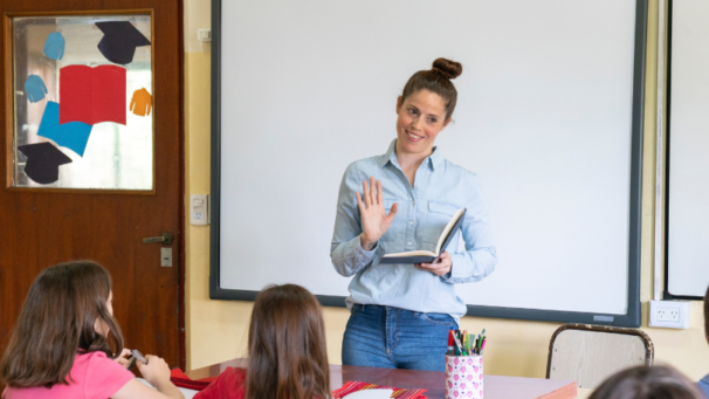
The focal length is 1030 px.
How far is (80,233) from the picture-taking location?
4.58 m

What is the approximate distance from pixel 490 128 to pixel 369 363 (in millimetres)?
1299

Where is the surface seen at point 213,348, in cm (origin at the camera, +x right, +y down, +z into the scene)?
(-60, 63, 436)

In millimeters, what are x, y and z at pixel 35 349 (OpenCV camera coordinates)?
(-724, 340, 2334)

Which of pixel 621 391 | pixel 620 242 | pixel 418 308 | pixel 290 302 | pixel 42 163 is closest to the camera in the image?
pixel 621 391

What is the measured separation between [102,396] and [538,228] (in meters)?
1.97

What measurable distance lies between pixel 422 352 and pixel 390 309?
16 centimetres

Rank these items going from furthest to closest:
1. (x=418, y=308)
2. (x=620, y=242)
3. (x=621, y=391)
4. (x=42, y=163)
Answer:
(x=42, y=163) > (x=620, y=242) > (x=418, y=308) > (x=621, y=391)

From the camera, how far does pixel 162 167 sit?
4.42 m

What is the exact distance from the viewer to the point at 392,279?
9.43 feet

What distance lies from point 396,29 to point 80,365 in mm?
2127

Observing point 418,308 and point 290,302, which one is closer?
point 290,302

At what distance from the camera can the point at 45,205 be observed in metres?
4.65

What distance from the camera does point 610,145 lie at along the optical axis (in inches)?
147

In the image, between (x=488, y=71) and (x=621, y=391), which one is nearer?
(x=621, y=391)

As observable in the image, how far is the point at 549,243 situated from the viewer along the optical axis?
3.83 metres

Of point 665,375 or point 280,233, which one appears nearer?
point 665,375

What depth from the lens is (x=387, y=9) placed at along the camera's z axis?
13.3ft

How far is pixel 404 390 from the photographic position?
253cm

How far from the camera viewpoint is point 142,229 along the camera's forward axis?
4.48m

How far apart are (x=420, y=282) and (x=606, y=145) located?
122 centimetres

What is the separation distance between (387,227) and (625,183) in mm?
1241

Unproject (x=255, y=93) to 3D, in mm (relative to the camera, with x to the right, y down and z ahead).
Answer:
(-403, -433, 4238)
